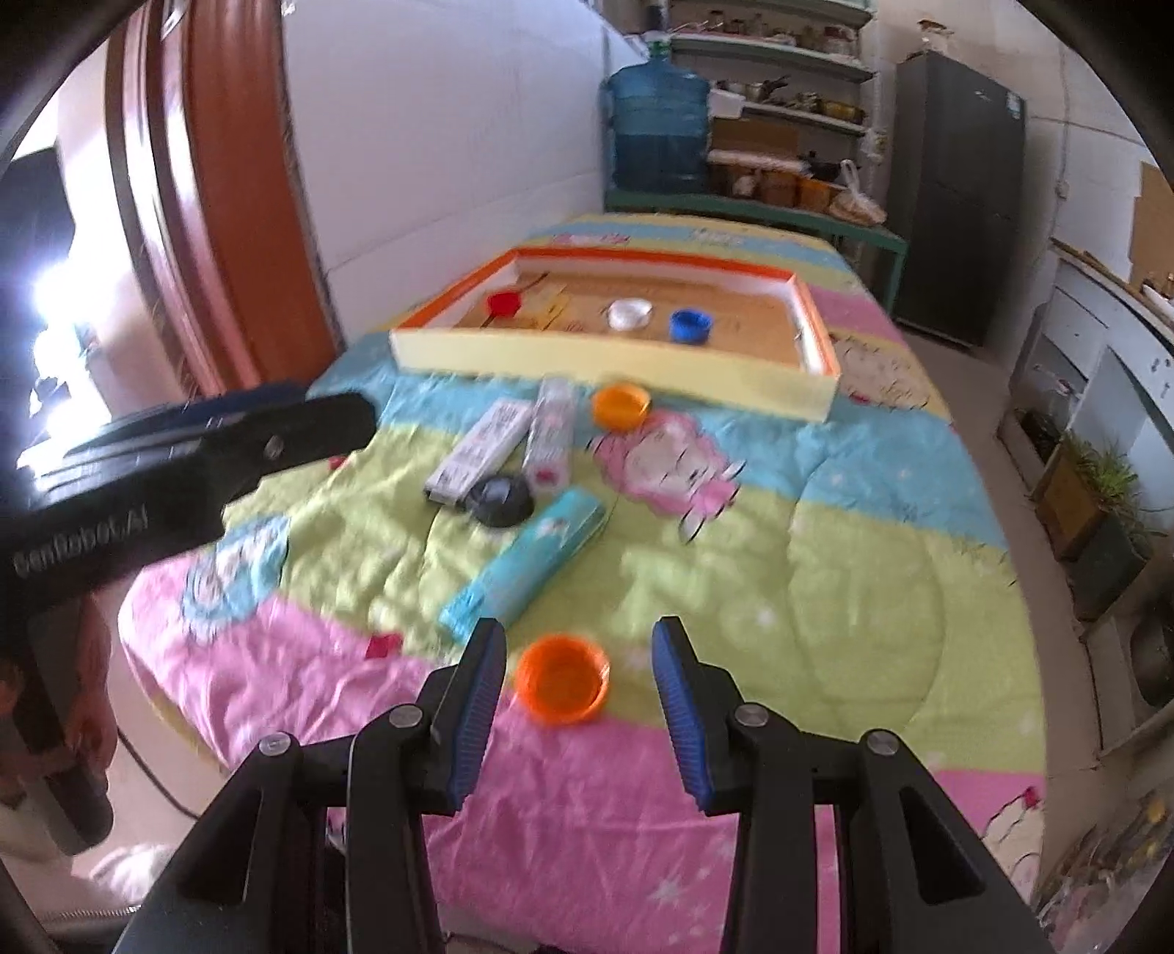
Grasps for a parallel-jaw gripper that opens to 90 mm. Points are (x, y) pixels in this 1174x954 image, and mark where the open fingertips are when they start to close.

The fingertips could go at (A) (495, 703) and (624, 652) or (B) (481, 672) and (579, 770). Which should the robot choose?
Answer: A

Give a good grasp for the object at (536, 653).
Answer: [[486, 699], [638, 666]]

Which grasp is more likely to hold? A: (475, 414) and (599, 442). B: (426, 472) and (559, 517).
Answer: A

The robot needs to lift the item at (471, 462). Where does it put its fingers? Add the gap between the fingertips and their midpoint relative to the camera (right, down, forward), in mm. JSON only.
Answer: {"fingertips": [[457, 432], [599, 465]], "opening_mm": 84, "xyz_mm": [-31, -34, 230]}

